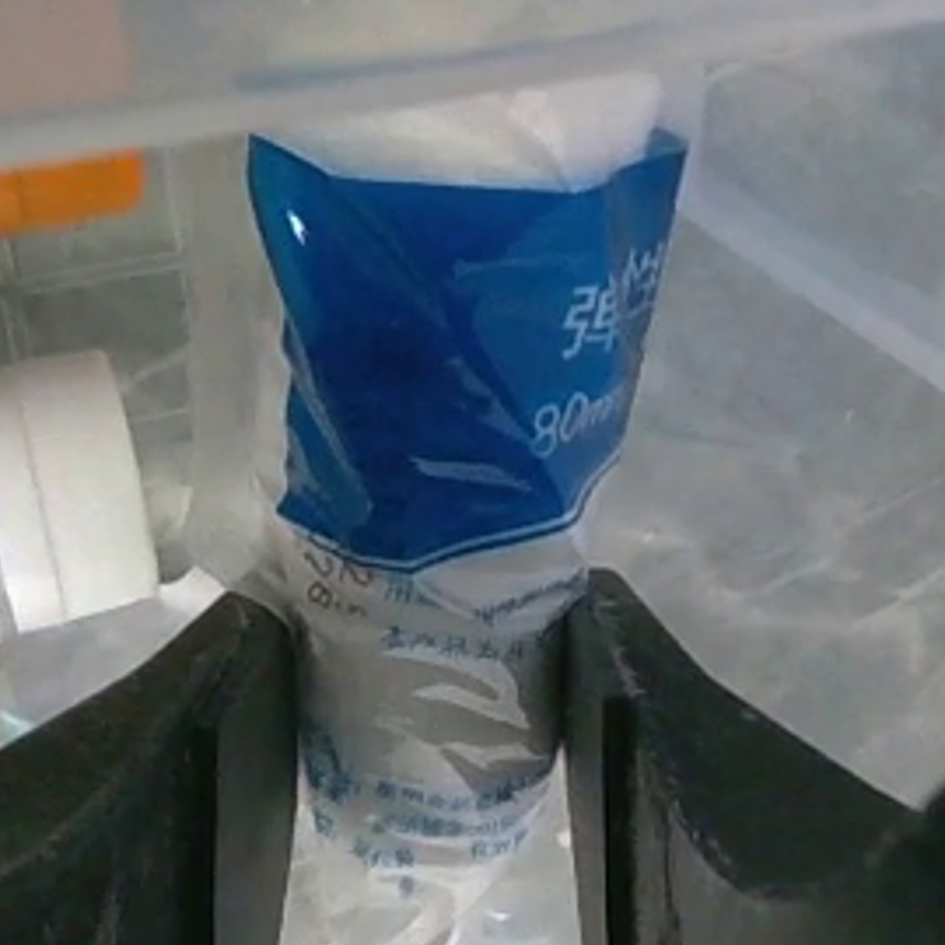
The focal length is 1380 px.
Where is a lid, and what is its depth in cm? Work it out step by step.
Pixel: (50, 435)
Edge pixels: (30, 361), (88, 613)
Size in pixels = sqrt((88 - 30)^2 + (613 - 361)^2) = 259 px
Physical size: about 2.7 cm
Distance from the camera = focal length * physical size / size in pixels = 1380 * 2.7 / 259 = 14.4 cm
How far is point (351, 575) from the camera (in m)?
0.123
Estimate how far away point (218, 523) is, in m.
0.188
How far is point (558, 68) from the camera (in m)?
0.103
